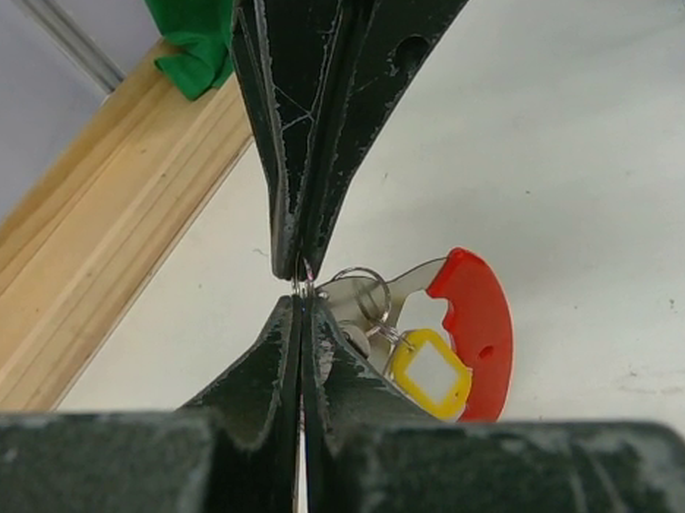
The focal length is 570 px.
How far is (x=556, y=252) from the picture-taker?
317 mm

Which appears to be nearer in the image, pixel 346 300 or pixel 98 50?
pixel 346 300

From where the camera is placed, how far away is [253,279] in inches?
16.71

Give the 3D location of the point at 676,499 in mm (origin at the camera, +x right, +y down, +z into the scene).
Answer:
(18, 13, 32)

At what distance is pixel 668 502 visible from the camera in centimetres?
3.2

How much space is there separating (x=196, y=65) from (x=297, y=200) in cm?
55.5

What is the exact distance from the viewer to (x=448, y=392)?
0.674ft

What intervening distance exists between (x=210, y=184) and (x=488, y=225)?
10.58 inches

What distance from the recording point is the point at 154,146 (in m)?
0.624

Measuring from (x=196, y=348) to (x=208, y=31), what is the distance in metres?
0.406

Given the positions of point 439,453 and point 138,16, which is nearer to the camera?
point 439,453

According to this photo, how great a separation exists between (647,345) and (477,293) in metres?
0.110

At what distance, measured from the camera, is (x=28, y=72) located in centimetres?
74.4

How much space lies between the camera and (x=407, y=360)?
0.619 feet

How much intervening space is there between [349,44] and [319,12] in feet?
0.036

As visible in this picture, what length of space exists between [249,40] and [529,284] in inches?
8.41

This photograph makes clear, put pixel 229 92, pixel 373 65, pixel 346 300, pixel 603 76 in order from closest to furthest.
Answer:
pixel 373 65 < pixel 346 300 < pixel 603 76 < pixel 229 92

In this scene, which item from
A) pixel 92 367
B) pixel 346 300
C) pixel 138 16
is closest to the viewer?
pixel 346 300

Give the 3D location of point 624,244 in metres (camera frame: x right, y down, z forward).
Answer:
(0.145, -0.006, 0.300)

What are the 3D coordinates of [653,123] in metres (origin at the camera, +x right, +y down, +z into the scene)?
(0.179, -0.077, 0.334)

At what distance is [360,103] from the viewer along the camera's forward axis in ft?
0.431

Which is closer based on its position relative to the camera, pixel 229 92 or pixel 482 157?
pixel 482 157

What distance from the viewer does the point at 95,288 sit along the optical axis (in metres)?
0.454
